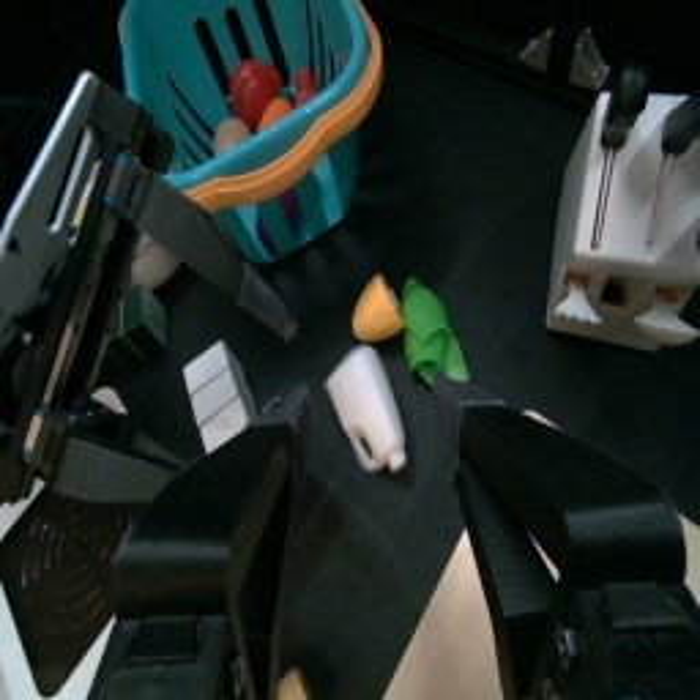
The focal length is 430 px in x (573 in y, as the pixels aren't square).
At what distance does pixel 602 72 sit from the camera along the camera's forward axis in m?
0.37

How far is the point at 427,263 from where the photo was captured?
0.36m

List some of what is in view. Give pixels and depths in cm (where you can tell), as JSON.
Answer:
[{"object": "teal basket", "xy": [252, 124]}, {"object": "white block", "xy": [630, 233], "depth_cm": 22.7}]

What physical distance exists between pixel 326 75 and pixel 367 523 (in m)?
0.33

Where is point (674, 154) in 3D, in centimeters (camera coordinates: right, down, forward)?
(15.9, -7.2, 21.0)

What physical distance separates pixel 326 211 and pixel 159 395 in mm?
193

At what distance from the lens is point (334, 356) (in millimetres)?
354

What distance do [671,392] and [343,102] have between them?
0.26 m

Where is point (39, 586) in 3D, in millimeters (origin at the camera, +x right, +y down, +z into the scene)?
(-246, 141, 334)

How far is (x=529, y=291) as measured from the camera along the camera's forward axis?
334mm

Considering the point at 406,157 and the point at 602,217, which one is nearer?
the point at 602,217

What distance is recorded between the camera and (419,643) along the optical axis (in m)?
0.20

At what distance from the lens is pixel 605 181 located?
22.7cm

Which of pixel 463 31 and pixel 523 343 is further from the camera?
pixel 463 31

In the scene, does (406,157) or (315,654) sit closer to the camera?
(315,654)

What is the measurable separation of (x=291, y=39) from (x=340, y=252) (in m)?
0.20

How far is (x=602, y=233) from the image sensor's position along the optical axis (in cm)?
23.0

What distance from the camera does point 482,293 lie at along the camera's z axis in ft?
1.12
